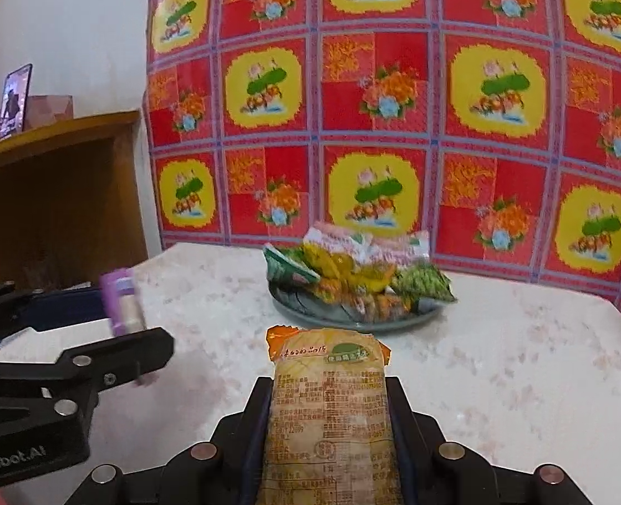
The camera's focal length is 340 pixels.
### When you look at this picture and think about how far things are from the camera, which would you say is nearer, the orange-edged snack packet located at x=329, y=454 or the purple cup located at x=122, y=301?
A: the orange-edged snack packet
B: the purple cup
A: the orange-edged snack packet

### Tell me the distance from the camera to the spot at pixel x=255, y=422.
A: 16.5 centimeters
B: 8.7 centimeters
B: 8.7 centimeters

### Compared with the spot at pixel x=271, y=53, is the spot at pixel x=232, y=411 farther from the camera?
A: Yes
B: No
B: No

### depth from camera for the spot at pixel x=125, y=291
A: 15.4 centimeters
B: 35.5 centimeters
C: 23.4 centimeters
A: 15.4 centimeters

### Of the spot at pixel x=313, y=119 and the spot at pixel x=85, y=371, which sits deeper in the scene?
A: the spot at pixel x=85, y=371
B: the spot at pixel x=313, y=119
B: the spot at pixel x=313, y=119

